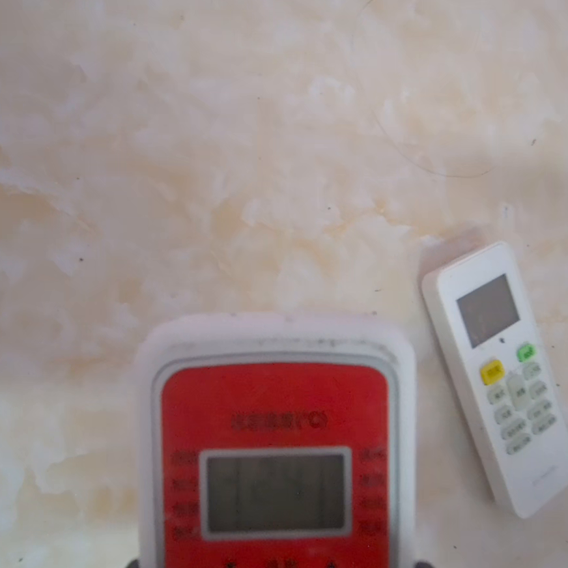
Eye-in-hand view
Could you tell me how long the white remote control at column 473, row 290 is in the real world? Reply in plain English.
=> I'd put the white remote control at column 473, row 290 at 0.131 m.
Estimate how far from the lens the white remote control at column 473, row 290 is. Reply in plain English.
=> About 0.222 m from the camera.
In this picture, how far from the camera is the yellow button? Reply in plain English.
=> Approximately 0.223 m.
